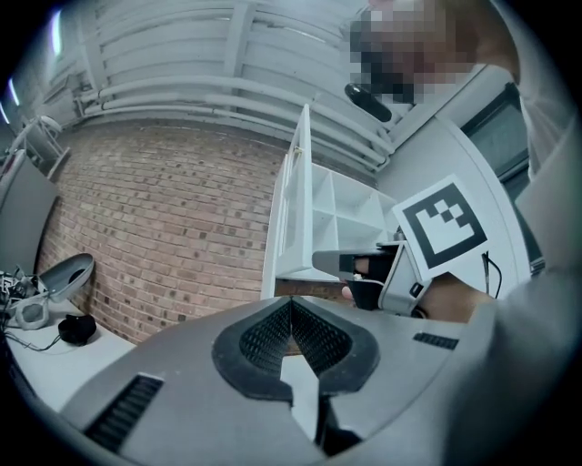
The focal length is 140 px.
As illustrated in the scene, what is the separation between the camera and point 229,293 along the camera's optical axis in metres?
0.666

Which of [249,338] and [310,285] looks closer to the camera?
[249,338]

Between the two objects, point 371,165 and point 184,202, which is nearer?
point 184,202

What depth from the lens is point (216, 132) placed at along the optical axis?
1.011m

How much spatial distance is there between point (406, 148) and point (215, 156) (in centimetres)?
200.8

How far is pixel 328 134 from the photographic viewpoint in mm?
1117

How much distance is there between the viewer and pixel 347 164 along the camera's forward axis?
1.514 meters

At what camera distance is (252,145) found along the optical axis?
3.574ft

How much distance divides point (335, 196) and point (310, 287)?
685 mm

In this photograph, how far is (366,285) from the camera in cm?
14.5

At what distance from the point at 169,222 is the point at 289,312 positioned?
35.99 inches

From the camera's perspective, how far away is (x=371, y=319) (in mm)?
65

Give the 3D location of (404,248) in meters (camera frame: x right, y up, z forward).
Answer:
(0.085, -0.013, 0.085)

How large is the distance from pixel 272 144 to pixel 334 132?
0.597 m

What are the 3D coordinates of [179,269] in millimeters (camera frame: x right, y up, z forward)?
(-595, -211, 607)

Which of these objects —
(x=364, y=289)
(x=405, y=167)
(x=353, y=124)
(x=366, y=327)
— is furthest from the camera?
(x=405, y=167)

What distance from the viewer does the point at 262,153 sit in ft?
3.579

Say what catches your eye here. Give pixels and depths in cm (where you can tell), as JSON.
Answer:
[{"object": "door", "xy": [297, 200]}, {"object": "shelves", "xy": [356, 214], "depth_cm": 106.4}]
